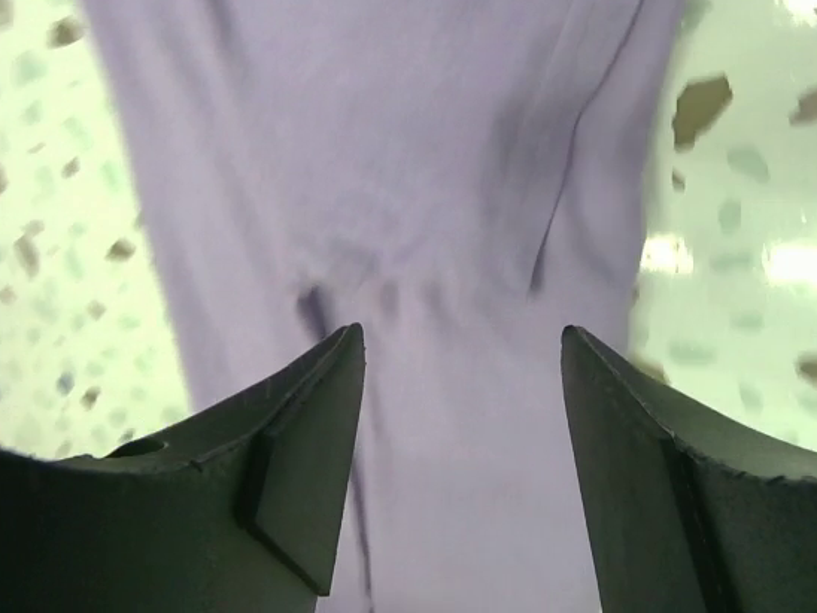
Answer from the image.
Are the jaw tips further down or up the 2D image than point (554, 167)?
down

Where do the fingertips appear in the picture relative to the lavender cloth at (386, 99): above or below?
below

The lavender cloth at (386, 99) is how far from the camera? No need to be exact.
220 mm

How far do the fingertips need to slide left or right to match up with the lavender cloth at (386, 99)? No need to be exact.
29 mm to the left

